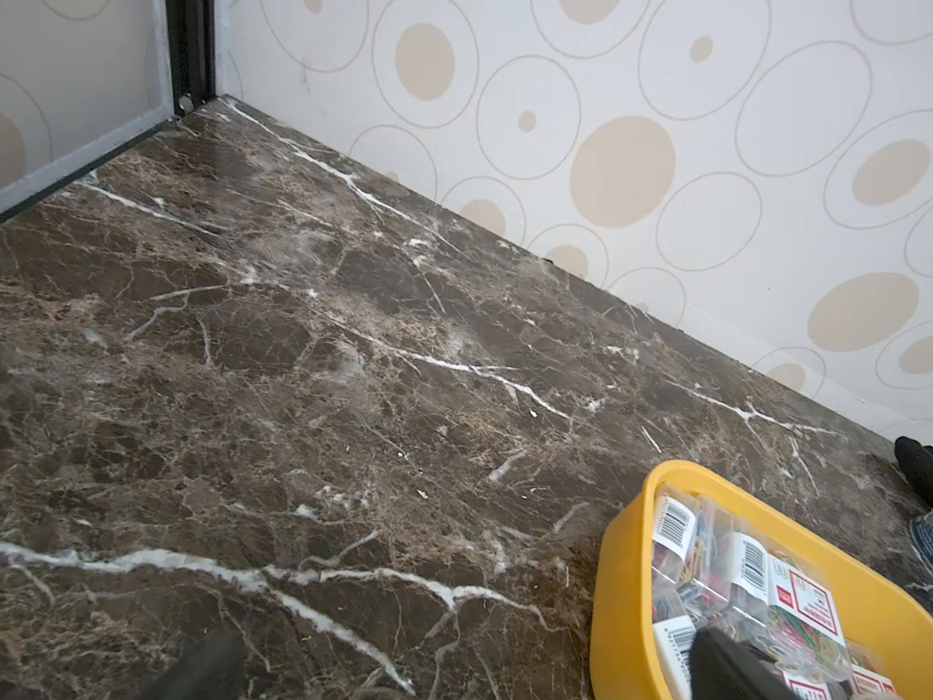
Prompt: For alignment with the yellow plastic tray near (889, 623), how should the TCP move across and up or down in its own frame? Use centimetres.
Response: Right: 29cm and down: 18cm.

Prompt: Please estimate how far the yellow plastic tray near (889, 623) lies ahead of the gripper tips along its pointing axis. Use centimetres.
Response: Approx. 15cm.

